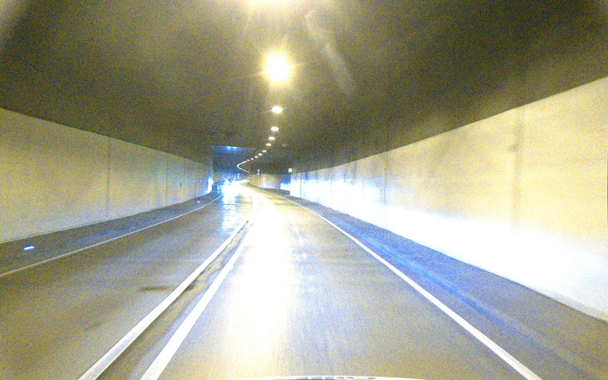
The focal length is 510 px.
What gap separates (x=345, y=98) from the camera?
21.1m

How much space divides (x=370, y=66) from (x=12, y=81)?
9.36 m

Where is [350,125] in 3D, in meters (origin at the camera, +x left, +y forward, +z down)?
(-2.19, 27.10, -3.09)

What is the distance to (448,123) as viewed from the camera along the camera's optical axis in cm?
1160

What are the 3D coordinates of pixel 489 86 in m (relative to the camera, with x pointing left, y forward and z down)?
(-3.29, 9.30, -1.74)

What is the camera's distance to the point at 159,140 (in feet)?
81.3

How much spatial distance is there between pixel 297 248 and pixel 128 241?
4844mm

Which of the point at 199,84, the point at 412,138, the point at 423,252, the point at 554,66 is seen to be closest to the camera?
the point at 554,66

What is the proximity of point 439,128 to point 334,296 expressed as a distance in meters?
6.40

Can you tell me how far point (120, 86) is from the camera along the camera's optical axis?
1819 cm

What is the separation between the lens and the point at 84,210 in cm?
1517

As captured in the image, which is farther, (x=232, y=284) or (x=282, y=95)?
(x=282, y=95)

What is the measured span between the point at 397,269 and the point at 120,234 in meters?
9.50

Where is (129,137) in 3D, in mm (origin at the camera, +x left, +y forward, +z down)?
(6901, 19611, -1809)

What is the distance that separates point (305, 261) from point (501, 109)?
4.63m

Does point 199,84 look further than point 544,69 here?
Yes

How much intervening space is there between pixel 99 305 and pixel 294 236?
8.99 metres

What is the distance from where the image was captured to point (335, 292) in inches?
295

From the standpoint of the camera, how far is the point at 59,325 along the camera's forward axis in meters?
5.74

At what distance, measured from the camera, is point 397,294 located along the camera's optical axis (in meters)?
7.37

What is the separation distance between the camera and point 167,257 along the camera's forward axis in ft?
36.0

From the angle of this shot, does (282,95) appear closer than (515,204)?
No

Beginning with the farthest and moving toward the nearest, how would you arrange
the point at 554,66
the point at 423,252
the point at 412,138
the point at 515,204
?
the point at 412,138 > the point at 423,252 > the point at 515,204 > the point at 554,66
